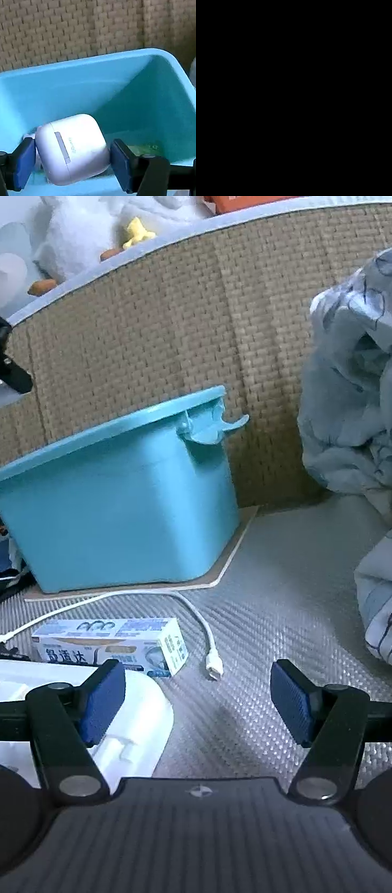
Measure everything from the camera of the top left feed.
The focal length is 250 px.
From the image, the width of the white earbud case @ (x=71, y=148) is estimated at 38 millimetres.
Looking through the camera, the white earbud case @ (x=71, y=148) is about 134 millimetres away.
